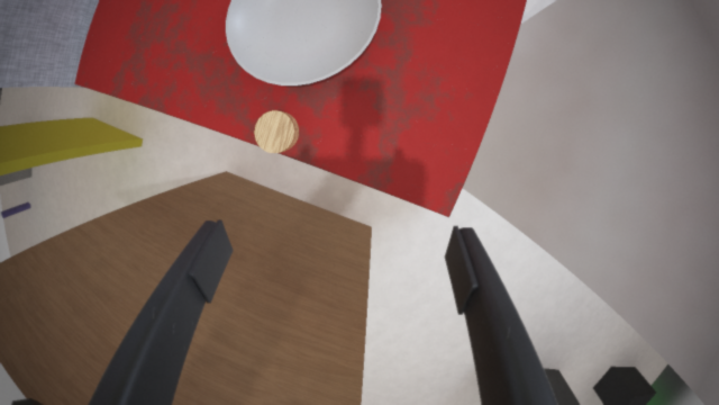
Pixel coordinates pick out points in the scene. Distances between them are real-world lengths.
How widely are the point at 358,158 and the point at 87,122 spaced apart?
1884 millimetres

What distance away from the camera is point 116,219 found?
0.553 metres

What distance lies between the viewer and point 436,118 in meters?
0.314

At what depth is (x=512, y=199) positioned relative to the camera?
2.099 feet

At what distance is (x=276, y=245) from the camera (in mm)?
807

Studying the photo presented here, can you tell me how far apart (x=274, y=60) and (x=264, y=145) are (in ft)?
0.343

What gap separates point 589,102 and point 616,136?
12.8 centimetres

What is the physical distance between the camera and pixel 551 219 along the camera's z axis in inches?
18.38

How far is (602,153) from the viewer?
36.0 cm

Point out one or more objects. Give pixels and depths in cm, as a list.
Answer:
- cylinder (276, 132): 30.9 cm
- bowl (299, 36): 29.4 cm

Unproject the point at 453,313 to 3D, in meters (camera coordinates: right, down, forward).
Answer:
(0.503, 0.593, 1.381)

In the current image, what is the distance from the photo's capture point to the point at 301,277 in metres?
0.705

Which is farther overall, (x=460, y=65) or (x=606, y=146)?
(x=606, y=146)

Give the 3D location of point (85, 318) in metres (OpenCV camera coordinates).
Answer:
(-0.456, 0.194, 0.283)

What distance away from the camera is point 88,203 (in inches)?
54.36

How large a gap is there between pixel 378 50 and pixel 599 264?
434mm

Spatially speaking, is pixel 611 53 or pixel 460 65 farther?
pixel 611 53
